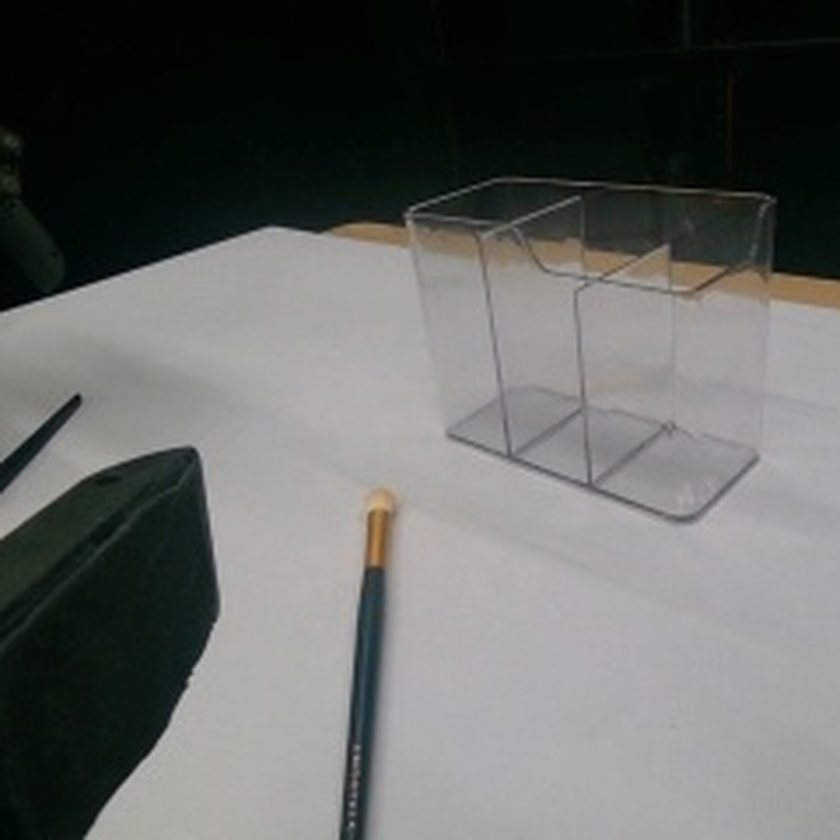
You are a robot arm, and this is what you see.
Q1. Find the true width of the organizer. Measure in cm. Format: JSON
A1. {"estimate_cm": 13.4}

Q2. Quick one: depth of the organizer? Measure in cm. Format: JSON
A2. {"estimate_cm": 25.4}

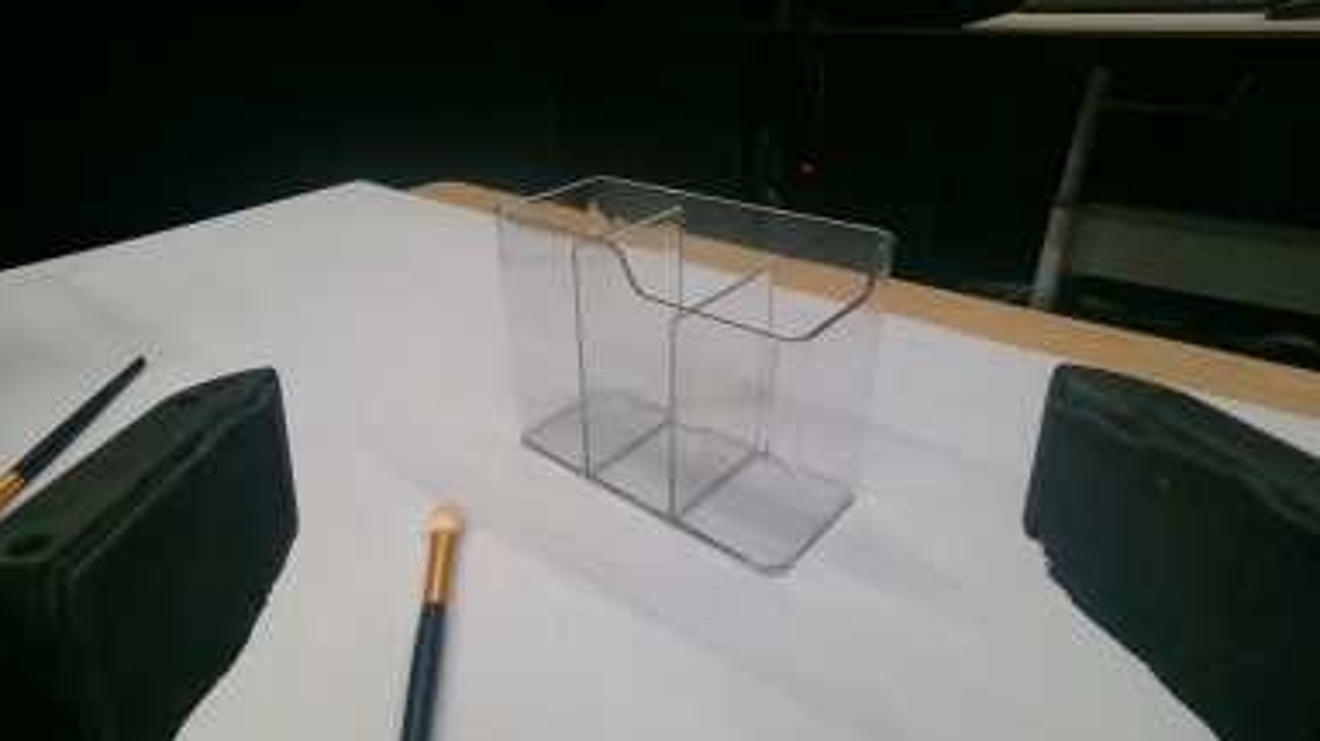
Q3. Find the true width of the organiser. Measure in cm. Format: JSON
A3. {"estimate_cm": 13.5}

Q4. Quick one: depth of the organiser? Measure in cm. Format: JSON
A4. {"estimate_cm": 23.3}

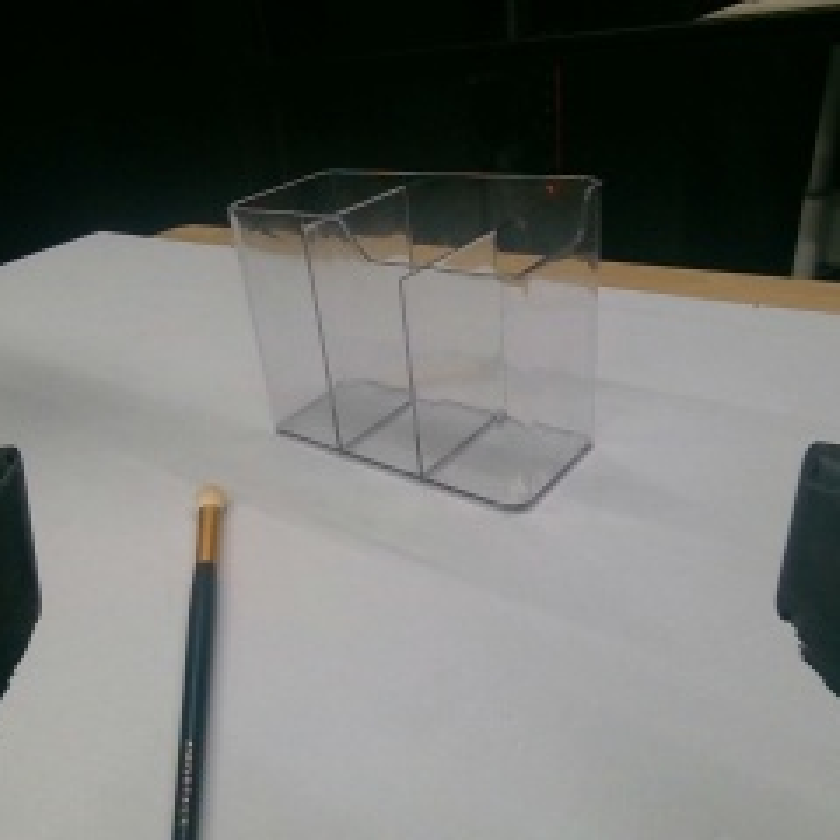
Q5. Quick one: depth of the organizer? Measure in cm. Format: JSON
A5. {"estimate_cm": 25.1}

